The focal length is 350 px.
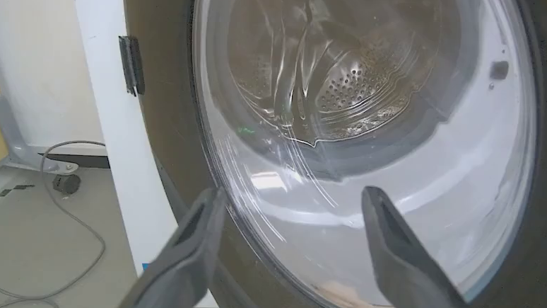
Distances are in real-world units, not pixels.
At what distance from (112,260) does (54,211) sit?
0.905ft

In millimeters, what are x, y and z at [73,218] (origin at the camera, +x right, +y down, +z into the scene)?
(-505, 164, 895)

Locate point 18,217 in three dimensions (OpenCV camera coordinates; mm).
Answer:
(-649, 161, 902)

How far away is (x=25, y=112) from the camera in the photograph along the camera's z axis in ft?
3.354

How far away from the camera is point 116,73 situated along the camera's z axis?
0.420m

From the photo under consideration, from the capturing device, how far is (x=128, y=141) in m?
0.464

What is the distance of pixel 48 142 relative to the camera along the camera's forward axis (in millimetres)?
1066

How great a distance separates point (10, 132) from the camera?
99.4cm

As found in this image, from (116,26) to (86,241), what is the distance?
1.997 feet

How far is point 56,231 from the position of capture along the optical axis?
2.792ft

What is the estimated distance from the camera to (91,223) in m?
0.878

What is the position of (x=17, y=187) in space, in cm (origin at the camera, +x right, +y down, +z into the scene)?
(-73.1, 9.8, 101.6)

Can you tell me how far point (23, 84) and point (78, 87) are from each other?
14.6 centimetres

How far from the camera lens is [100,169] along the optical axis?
43.37 inches

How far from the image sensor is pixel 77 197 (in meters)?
0.971
